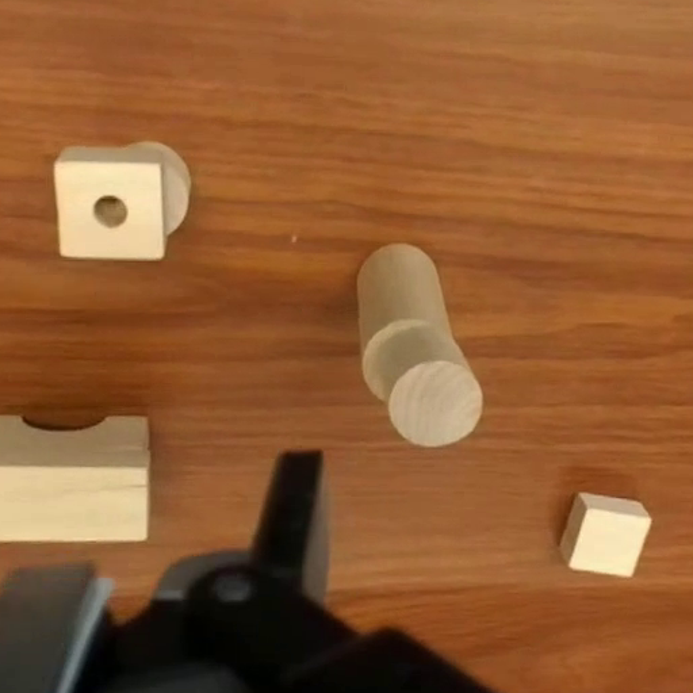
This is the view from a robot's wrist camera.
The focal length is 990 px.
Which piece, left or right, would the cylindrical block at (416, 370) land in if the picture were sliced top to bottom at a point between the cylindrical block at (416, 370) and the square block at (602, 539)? Left
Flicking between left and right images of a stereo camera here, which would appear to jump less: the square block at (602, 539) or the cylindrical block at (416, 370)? The square block
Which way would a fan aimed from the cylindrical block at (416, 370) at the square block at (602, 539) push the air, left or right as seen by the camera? Right
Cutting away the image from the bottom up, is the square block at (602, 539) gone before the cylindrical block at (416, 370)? Yes
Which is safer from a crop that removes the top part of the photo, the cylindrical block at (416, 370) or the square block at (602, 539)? The square block
